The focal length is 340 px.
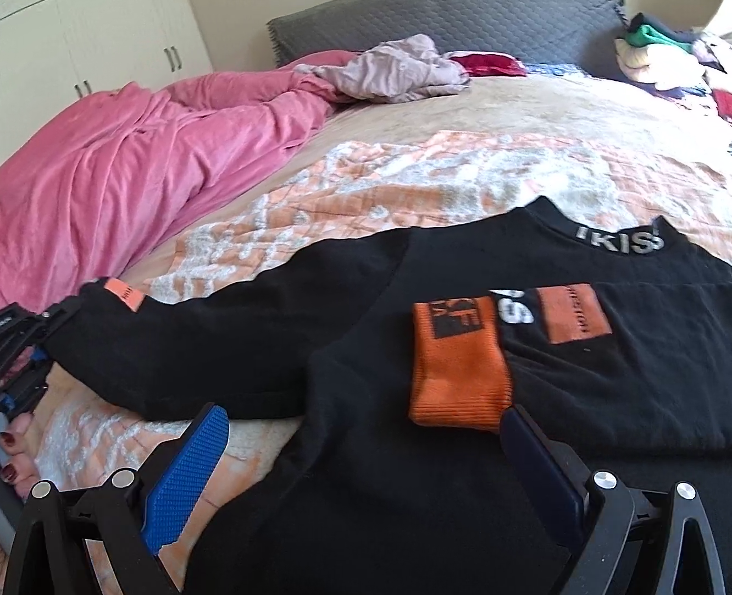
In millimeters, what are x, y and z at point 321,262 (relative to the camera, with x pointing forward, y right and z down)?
(264, -35, -28)

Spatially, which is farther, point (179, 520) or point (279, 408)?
point (279, 408)

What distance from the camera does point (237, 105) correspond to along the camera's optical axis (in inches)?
31.55

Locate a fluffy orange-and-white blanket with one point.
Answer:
(366,185)

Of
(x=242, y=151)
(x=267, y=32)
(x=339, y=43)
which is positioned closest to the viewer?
(x=242, y=151)

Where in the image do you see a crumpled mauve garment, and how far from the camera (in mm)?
(394, 68), 873 mm

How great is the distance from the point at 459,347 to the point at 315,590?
14.7cm

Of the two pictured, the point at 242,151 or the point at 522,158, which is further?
the point at 242,151

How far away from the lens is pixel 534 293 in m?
0.203

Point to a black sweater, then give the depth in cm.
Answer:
(366, 310), 22.8 cm

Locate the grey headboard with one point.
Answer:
(449,19)

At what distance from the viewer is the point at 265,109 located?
651 millimetres

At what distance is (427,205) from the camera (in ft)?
1.117

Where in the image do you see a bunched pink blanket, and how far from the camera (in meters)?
[91,172], 0.351 meters

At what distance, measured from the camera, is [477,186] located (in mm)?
337

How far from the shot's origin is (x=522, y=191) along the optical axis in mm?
326

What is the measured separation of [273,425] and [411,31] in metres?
2.060

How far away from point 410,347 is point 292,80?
0.954 metres

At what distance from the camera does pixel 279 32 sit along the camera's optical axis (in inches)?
65.56

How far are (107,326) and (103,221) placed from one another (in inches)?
10.30

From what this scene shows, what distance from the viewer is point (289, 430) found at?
7.39 inches

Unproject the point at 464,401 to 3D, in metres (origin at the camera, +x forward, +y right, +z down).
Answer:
(0.152, 0.048, 0.049)
